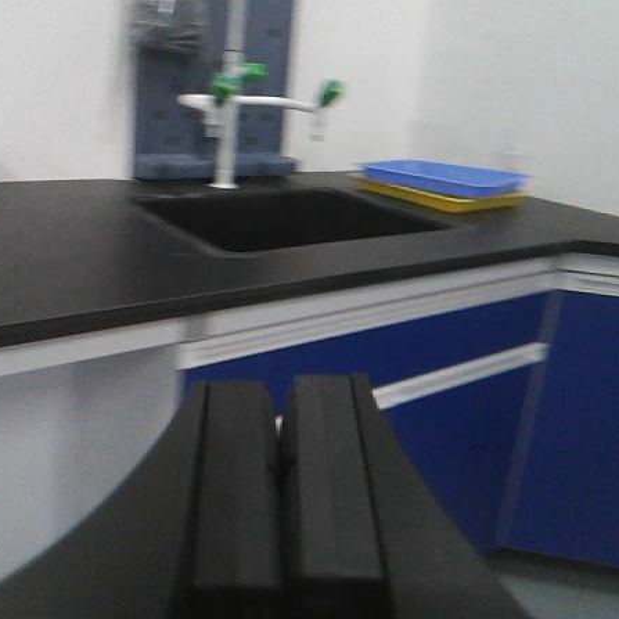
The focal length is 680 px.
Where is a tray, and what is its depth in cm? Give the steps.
Pixel: (384, 172)
Edge pixels: (364, 169), (519, 188)
Span in the image = √((519 − 364)² + (188 − 169)²) = 156 px
Actual span ≈ 33.4 cm
Distance from the camera = focal length × actual span / span in the image = 680 × 33.4 / 156 = 145.6 cm
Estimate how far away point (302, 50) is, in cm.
166.4
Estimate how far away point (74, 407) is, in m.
1.076
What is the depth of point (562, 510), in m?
1.419
